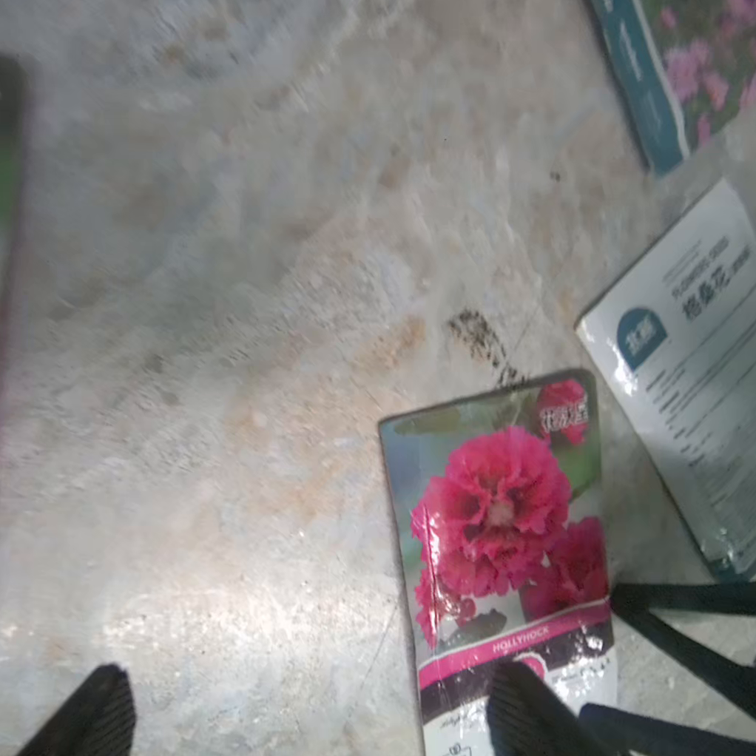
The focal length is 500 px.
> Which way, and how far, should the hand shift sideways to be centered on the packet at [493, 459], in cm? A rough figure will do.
right 8 centimetres
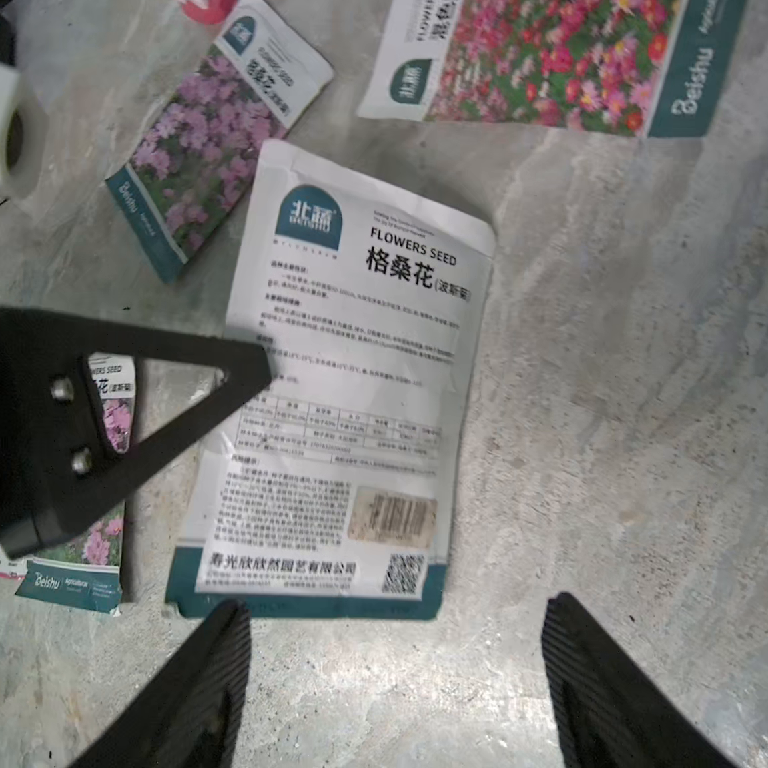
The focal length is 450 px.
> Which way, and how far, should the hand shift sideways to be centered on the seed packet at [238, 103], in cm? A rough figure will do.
left 10 centimetres
